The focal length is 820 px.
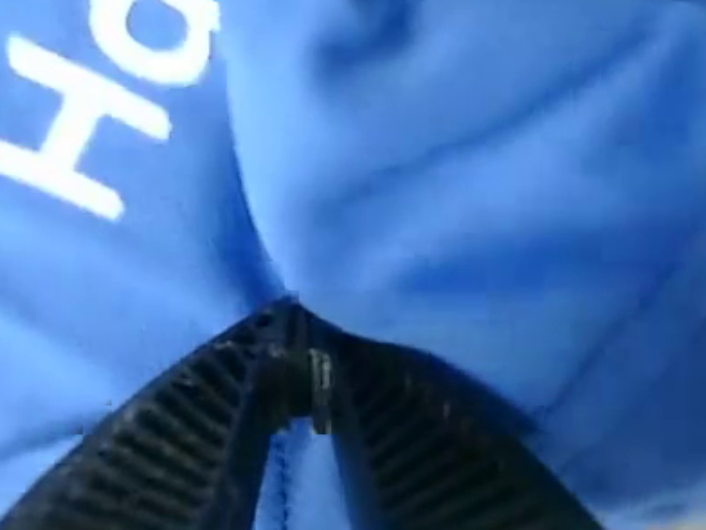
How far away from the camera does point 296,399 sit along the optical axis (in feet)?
0.410

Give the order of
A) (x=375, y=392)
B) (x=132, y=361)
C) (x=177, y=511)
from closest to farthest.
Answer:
(x=177, y=511) < (x=375, y=392) < (x=132, y=361)

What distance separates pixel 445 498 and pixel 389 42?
5.3 centimetres

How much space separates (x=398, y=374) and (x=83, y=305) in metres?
0.056

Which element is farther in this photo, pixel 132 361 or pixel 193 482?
pixel 132 361

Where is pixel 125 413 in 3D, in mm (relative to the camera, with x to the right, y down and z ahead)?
(-28, 18, 104)

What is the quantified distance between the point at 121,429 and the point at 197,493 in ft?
0.046

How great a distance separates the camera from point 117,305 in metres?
0.135

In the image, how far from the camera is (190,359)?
4.51 inches

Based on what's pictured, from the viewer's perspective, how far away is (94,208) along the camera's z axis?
12.7 cm

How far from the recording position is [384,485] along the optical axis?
0.094 meters

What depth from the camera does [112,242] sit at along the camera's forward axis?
0.129m

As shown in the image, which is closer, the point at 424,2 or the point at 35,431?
the point at 424,2

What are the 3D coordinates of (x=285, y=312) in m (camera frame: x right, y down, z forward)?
(-0.010, 0.007, 0.128)

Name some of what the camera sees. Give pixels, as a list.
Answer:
- blue shirt (515, 141)

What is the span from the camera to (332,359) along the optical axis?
0.120m

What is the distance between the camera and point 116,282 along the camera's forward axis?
0.435 feet

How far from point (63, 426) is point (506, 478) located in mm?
92
